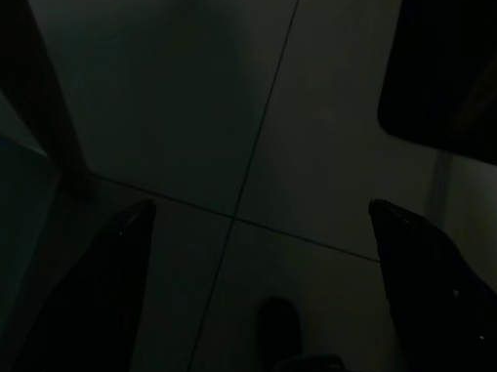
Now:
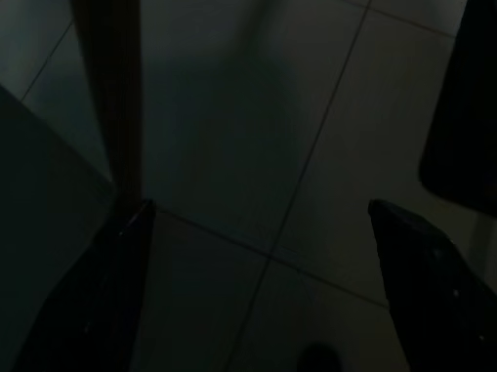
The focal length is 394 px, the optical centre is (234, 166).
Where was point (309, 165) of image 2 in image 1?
[265, 119]
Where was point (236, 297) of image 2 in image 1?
[202, 262]
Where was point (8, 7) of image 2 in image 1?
out of view
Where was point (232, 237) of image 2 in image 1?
[192, 203]
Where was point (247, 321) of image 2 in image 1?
[215, 285]
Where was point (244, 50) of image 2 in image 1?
[187, 0]
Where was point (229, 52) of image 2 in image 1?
[171, 3]
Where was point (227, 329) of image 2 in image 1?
[195, 295]
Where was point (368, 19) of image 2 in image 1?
out of view
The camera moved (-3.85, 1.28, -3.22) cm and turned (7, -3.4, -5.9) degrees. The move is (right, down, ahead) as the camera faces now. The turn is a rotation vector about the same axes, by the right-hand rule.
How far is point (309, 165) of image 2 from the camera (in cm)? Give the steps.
Same point in image 1: (265, 119)
Lens distortion: small
Without the rotation = (265, 119) rotated by (-7, 3.4, 5.9) degrees = (291, 172)
Disparity in x = 291 - 309 = -18 px
Pixels from centre = 291 - 234 = 57 px
Depth = (focal length × move right - pixels from centre × move ahead) / disparity = (394 × (-3.85) - 57 × (-3.22)) / (-18) = (-1516.9 - (-183.54)) / (-18) = -1333.36 / (-18) = 74.1 cm
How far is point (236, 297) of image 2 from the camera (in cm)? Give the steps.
Same point in image 1: (202, 262)
Lens distortion: small
Without the rotation = (202, 262) rotated by (-7, 3.4, 5.9) degrees = (212, 311)
Disparity in x = 212 - 236 = -24 px
Pixels from centre = 212 - 234 = -22 px
Depth = (focal length × move right - pixels from centre × move ahead) / disparity = (394 × (-3.85) - (-22) × (-3.22)) / (-24) = (-1516.9 - 70.84) / (-24) = -1587.74 / (-24) = 66.2 cm
